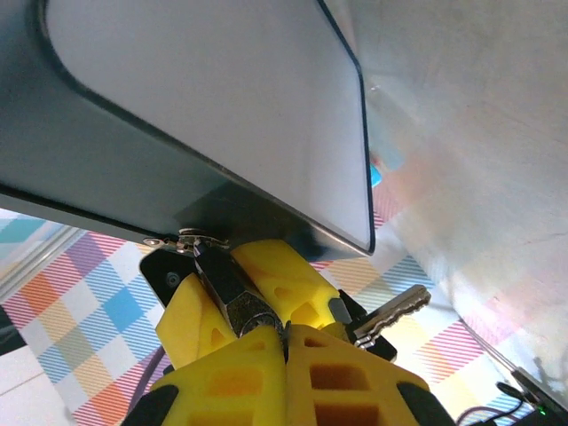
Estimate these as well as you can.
| the spot at pixel (510, 58) depth estimate | 106 mm |
| the padlock at (228, 284) to the spot at pixel (31, 373) straight line | 1052 mm |
| farther from camera (the spot at pixel (201, 305) vs the spot at pixel (330, 278)) | the spot at pixel (330, 278) |
| Euclidean the spot at pixel (386, 278)–the spot at pixel (510, 58) | 723 mm |
| the padlock at (228, 284) observed depth | 101 mm |
| more distant of the spot at pixel (31, 373) / the spot at pixel (333, 397) | the spot at pixel (31, 373) |
| far object the spot at pixel (386, 278) vs the spot at pixel (463, 164) | the spot at pixel (386, 278) |
